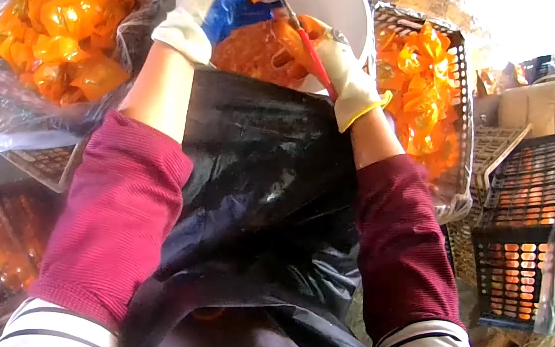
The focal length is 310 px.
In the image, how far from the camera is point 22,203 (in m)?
0.557

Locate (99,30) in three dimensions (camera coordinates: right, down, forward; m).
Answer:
(-0.307, -0.263, 0.447)

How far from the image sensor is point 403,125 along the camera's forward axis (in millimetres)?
683

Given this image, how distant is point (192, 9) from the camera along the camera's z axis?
0.289 m

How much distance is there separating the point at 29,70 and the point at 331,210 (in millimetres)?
591

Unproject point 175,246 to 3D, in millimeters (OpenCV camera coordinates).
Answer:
(-120, 89, 351)

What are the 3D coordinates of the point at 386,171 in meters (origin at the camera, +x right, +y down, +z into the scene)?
(0.121, -0.002, 0.324)

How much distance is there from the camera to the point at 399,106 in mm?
666

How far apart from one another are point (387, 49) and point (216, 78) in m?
0.475

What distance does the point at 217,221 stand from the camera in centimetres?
36.2

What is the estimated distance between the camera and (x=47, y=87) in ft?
1.401

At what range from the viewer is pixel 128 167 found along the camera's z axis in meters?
0.244

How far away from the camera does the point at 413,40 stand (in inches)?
25.00

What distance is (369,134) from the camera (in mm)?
341
